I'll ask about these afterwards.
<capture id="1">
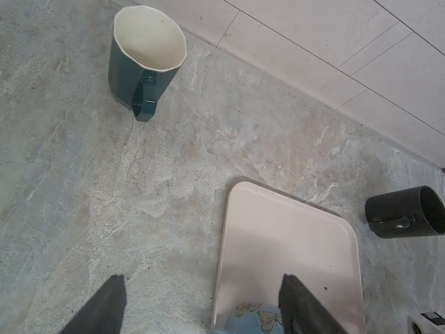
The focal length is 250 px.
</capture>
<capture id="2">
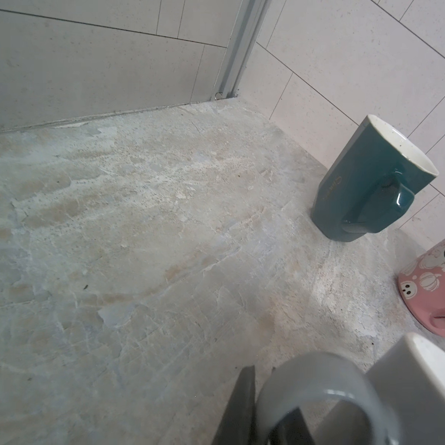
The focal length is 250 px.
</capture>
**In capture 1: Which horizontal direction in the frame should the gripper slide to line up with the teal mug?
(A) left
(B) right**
A

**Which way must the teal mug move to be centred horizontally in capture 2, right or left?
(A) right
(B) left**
B

